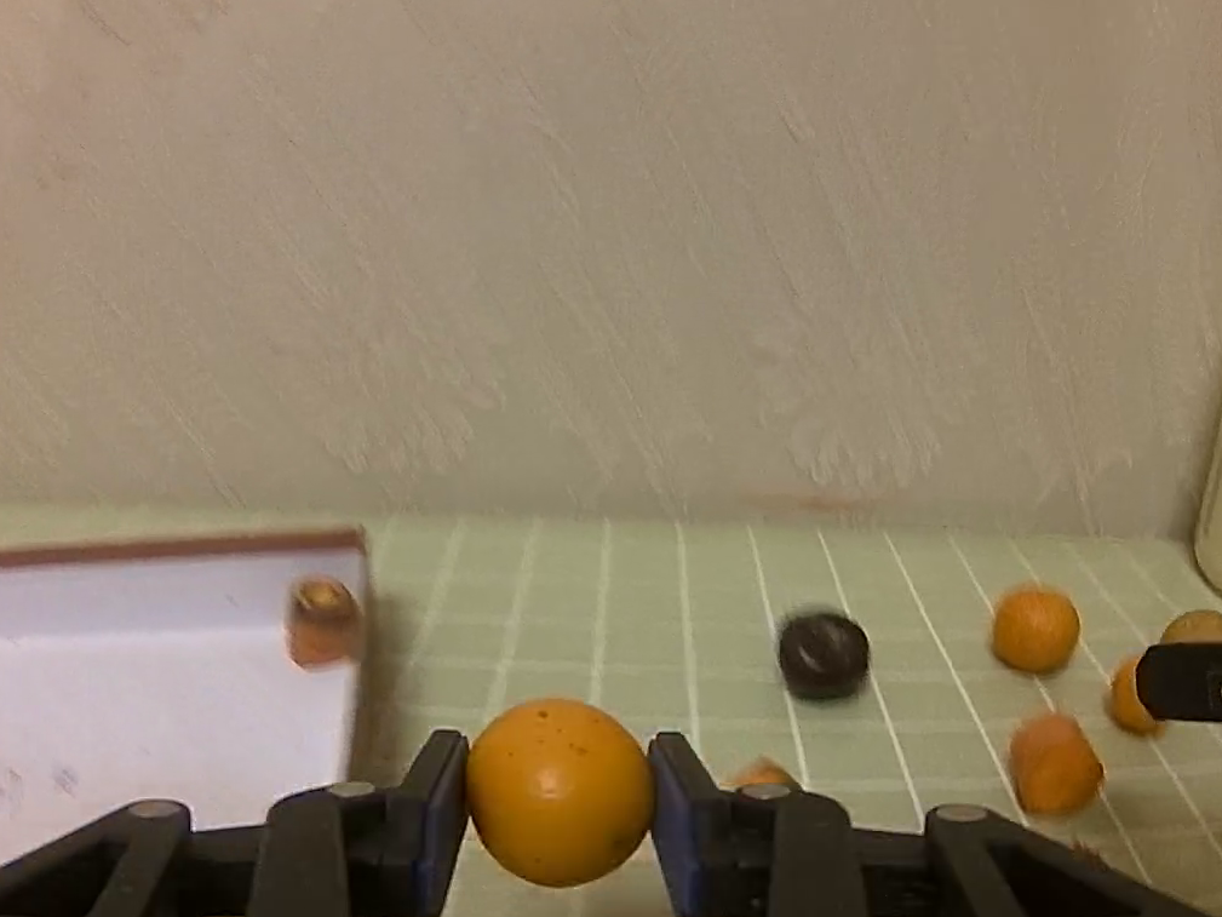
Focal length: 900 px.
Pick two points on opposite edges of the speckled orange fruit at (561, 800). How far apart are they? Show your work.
Actual size ≈ 3.2 cm
Edges: (561, 698), (561, 888)
Size in pixels = 888 - 698 = 190 px
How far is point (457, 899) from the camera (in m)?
0.254
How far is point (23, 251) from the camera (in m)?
0.477
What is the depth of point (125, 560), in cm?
36.9
